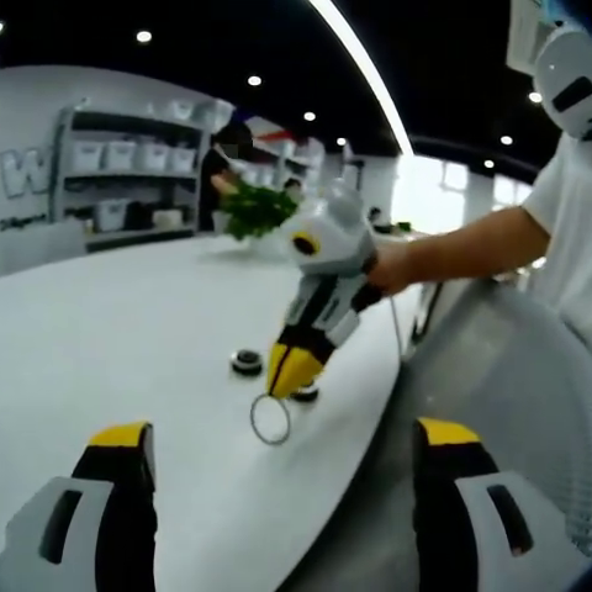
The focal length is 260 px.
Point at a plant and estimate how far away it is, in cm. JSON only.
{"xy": [258, 210], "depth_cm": 90.0}
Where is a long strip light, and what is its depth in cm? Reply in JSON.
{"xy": [381, 89], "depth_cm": 211.3}
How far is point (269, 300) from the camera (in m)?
0.60
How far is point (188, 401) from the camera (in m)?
0.28
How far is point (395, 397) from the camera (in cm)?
33.2
